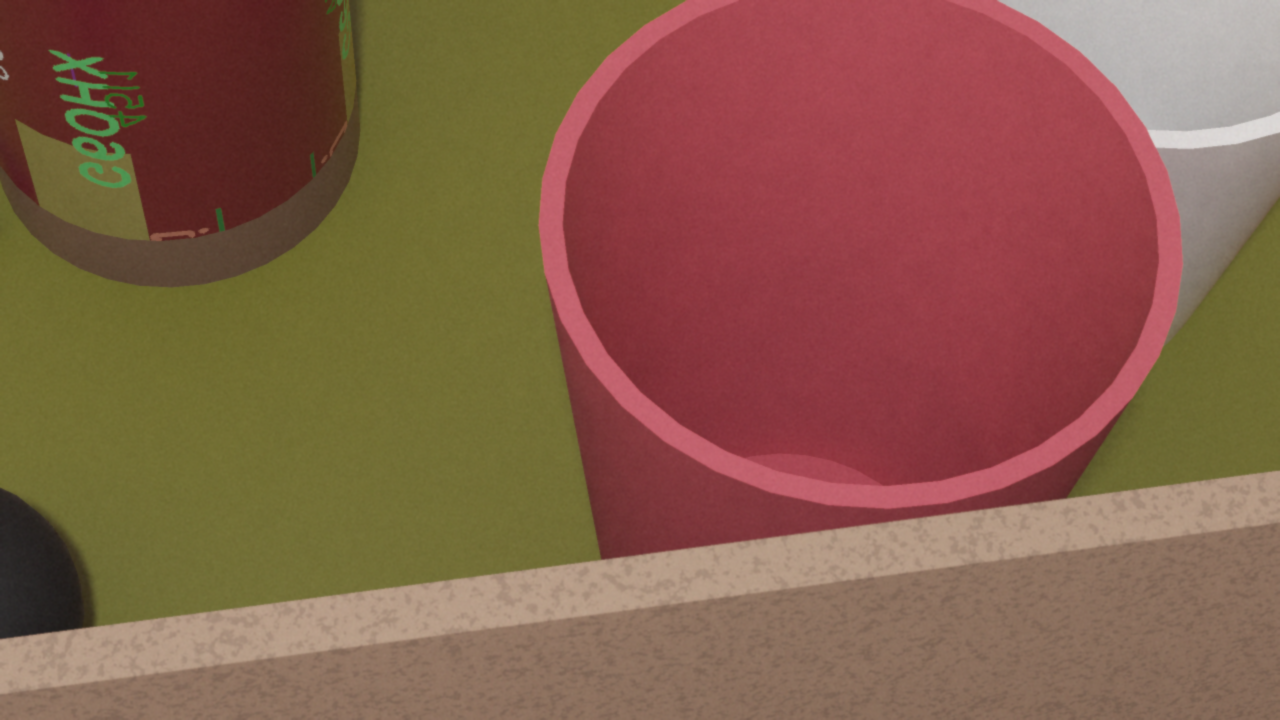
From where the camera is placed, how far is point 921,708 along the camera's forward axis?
285 millimetres

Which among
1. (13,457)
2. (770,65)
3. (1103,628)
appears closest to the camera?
(1103,628)

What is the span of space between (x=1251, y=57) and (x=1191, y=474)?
0.071m

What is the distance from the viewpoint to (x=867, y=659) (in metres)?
0.271

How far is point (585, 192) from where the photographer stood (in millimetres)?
356

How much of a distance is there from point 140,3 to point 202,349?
80mm

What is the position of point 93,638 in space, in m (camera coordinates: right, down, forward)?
(-0.050, 0.026, 0.248)

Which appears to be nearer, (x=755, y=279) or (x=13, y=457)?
(x=755, y=279)

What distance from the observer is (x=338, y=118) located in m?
0.459

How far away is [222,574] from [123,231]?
61 millimetres

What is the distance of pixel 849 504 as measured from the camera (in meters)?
0.321

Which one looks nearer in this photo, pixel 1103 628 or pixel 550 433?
pixel 1103 628

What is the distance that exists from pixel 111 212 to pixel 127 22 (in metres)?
0.053

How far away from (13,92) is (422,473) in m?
0.091

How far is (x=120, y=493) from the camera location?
0.445m

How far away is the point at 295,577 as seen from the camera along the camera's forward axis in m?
0.439

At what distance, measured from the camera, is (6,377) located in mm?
456

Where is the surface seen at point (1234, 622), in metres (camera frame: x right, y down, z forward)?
(0.062, 0.027, 0.278)

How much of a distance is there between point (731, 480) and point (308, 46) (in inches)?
5.60

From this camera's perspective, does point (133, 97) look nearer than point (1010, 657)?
No

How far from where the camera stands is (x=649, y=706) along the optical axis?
272mm

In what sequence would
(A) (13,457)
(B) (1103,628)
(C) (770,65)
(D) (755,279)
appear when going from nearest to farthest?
1. (B) (1103,628)
2. (C) (770,65)
3. (D) (755,279)
4. (A) (13,457)

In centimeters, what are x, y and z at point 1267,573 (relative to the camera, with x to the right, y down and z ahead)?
(6.3, 2.1, 26.9)
